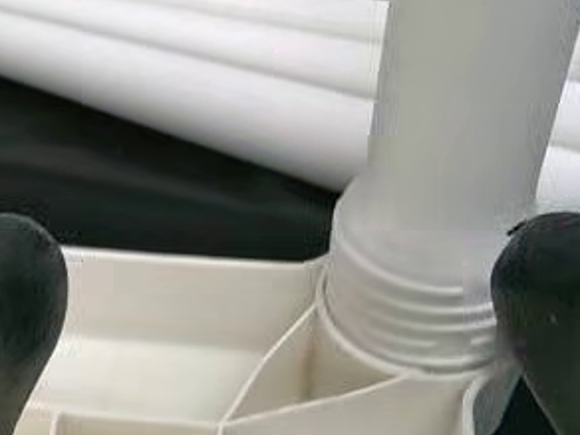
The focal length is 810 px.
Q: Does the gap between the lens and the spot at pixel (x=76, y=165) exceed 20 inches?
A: no
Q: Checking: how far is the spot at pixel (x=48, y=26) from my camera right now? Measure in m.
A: approx. 0.391 meters
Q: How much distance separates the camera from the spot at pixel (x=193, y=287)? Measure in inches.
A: approx. 10.2 inches
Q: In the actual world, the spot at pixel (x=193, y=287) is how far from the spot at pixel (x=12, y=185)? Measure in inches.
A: approx. 4.5 inches
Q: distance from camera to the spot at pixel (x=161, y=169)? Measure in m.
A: approx. 0.347 meters
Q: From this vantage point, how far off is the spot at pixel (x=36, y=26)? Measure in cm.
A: approx. 39.1 centimeters
